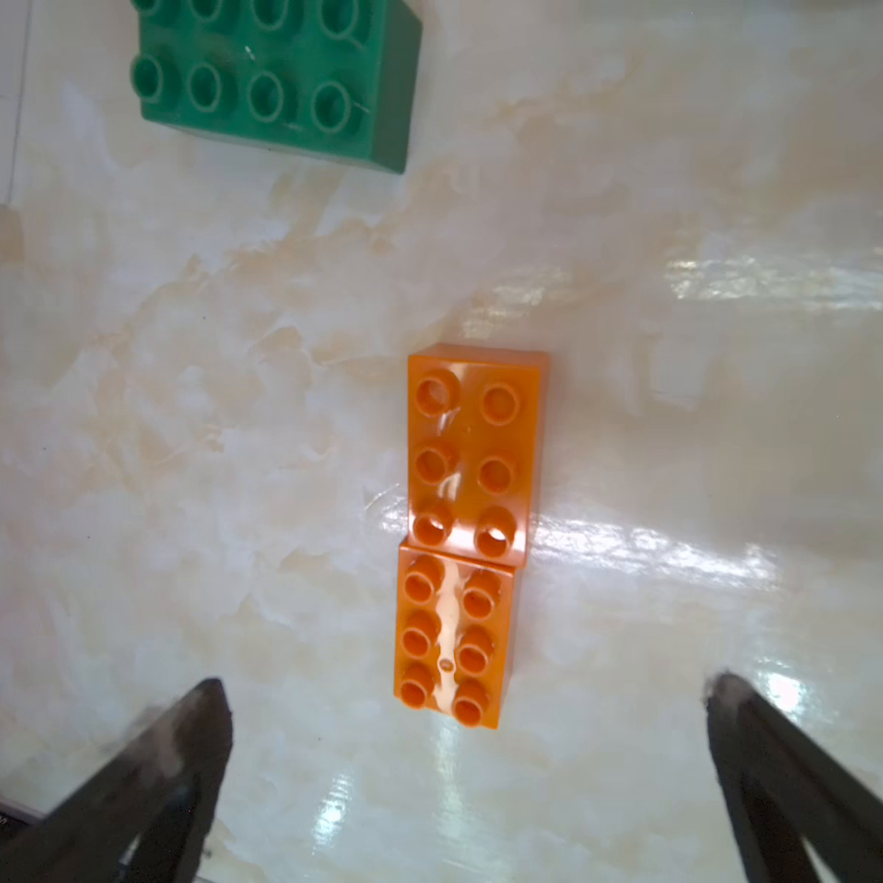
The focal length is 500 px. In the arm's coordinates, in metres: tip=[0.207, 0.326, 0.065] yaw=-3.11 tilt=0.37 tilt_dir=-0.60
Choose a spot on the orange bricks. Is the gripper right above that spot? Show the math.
Orange bricks: pixel (461, 535)
Where the gripper would land: (501, 613)
Error right in the image ~ -0.010 m
Error up in the image ~ 0.019 m
Image right, in the arm's axes = (cos(yaw), sin(yaw)) = (cos(-3.11), sin(-3.11)) = (-1.000, -0.032)
Image up, in the arm's axes = (-sin(yaw), cos(yaw)) = (0.032, -1.000)
Move = error right * image right + error up * image up = -0.010 * (-1.000, -0.032) + 0.019 * (0.032, -1.000) = (0.011, -0.019) m
Target = tip + move = (0.207, 0.326) + (0.011, -0.019) = (0.218, 0.307) m
Distance to move = sqrt(0.011**2 + (-0.019)**2) = 0.022 m
Lined up (within 0.02 m)? 0.022 >= 0.02, so no
